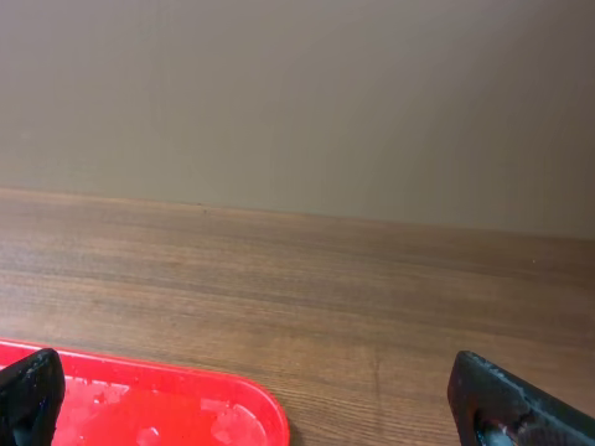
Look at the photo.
The gap between the jaw tips and the tray seen at x=138, y=403 is about 243 millimeters.
